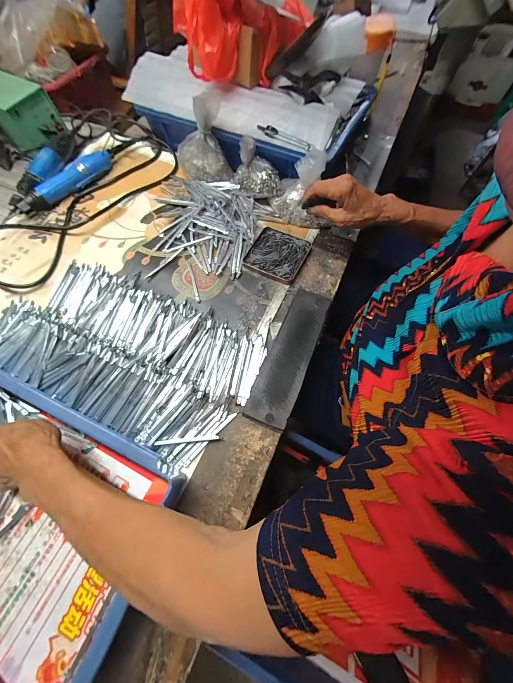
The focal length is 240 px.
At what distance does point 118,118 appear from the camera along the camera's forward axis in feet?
1.804

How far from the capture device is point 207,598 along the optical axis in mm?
141

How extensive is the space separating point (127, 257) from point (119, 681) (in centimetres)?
53.1

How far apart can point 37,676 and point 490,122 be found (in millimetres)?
3128

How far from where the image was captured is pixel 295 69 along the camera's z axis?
0.425m

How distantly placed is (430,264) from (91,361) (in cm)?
43.7

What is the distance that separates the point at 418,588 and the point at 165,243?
20.11 inches

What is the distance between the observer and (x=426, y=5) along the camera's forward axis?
871 mm

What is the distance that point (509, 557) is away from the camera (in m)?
0.083

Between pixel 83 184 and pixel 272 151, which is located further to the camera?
pixel 83 184

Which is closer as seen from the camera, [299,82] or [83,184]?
[299,82]

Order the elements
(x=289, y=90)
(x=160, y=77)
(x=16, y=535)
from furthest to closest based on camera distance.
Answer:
(x=160, y=77), (x=289, y=90), (x=16, y=535)

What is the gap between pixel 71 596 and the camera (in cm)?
25.9

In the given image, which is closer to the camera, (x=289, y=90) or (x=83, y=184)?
(x=289, y=90)

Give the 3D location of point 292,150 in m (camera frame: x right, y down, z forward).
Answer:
(0.063, -0.339, 0.431)

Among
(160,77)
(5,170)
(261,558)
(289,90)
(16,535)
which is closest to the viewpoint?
(261,558)

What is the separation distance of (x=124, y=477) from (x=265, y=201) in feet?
1.681

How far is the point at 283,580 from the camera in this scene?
4.93 inches

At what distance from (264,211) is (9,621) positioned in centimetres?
64.6

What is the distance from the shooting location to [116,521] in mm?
178

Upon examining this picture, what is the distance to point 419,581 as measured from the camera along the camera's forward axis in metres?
0.095

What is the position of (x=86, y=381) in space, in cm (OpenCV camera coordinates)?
(-21.8, 5.1, 31.2)

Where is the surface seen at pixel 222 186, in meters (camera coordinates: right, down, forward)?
(-0.068, -0.308, 0.482)
